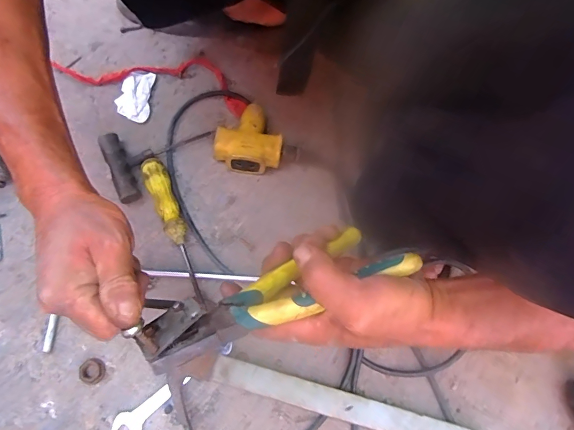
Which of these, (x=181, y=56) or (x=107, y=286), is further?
(x=181, y=56)

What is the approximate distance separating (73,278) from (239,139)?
0.930 feet

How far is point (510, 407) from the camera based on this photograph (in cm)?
44.8

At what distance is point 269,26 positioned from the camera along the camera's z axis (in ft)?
1.899

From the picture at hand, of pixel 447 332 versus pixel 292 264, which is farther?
pixel 292 264

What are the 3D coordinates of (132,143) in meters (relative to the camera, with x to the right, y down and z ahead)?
(-0.205, -0.095, 0.509)

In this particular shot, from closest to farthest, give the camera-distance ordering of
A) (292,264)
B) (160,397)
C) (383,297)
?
(383,297)
(292,264)
(160,397)

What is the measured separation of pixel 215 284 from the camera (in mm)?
465

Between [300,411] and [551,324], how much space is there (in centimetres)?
25.6

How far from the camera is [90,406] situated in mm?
395

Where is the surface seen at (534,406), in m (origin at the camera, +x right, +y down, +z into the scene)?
(0.265, 0.206, 0.452)

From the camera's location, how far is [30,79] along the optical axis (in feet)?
0.910

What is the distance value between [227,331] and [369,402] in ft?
0.729

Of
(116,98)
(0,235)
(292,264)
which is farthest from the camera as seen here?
(116,98)

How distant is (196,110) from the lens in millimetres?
540

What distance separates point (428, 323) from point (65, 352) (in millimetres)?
370

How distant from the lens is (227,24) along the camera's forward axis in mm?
558

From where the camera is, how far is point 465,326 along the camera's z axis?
0.268 meters

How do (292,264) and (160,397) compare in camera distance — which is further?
(160,397)

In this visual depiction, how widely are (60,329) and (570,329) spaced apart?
0.455 metres

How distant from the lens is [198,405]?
1.348ft

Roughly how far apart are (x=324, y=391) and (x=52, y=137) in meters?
0.344

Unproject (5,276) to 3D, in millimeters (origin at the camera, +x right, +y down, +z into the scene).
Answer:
(-324, 70, 432)
